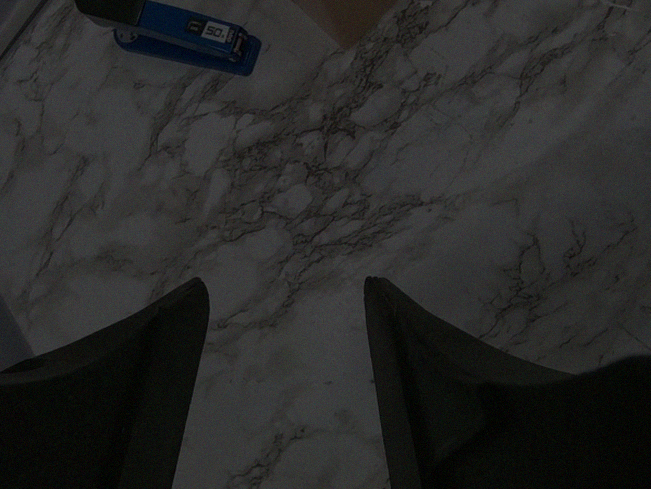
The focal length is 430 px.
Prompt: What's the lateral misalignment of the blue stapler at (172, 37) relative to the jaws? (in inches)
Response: left: 3.8

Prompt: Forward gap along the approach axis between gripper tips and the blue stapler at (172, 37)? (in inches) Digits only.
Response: 9.9

